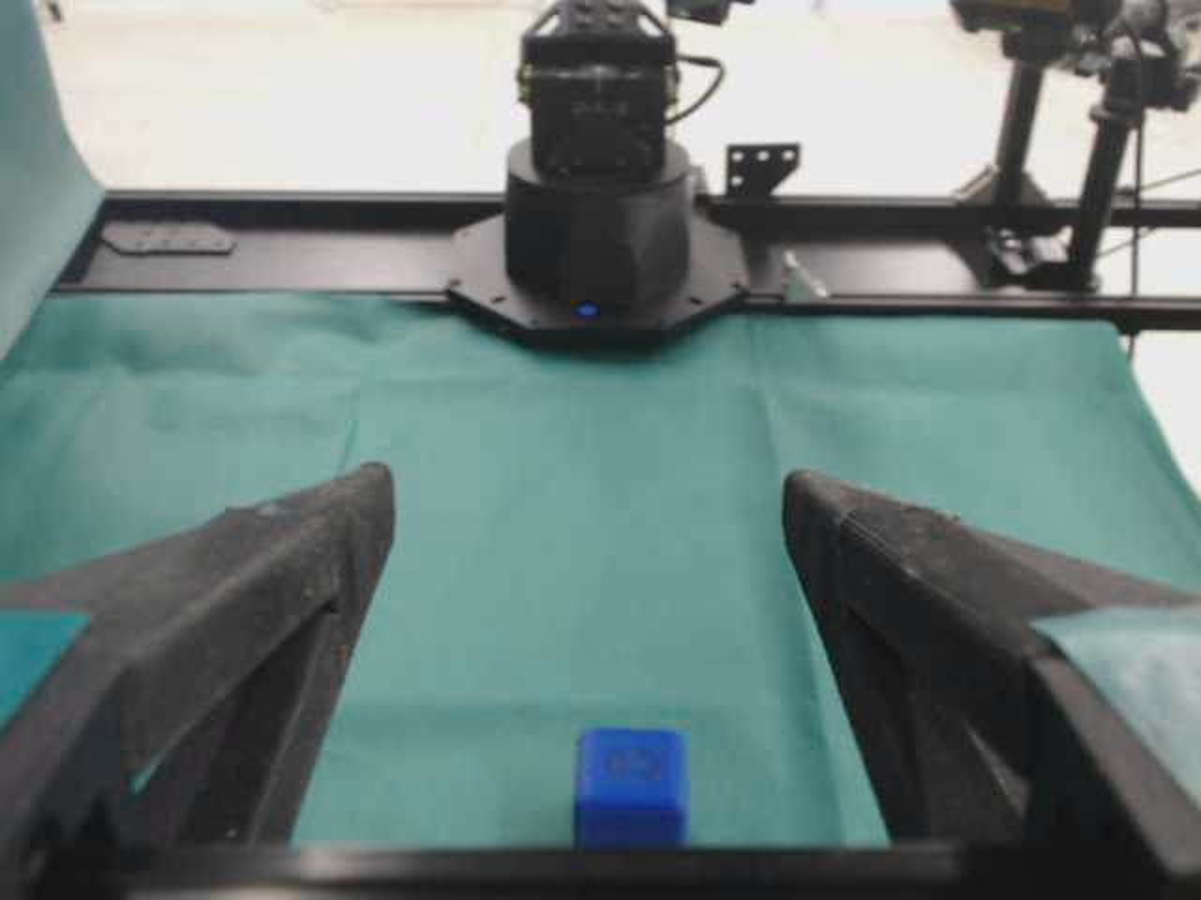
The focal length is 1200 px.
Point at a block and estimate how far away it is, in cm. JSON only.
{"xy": [633, 784], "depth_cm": 40.1}
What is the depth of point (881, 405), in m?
0.684
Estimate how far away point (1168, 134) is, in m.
2.528
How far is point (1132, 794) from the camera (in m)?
0.089
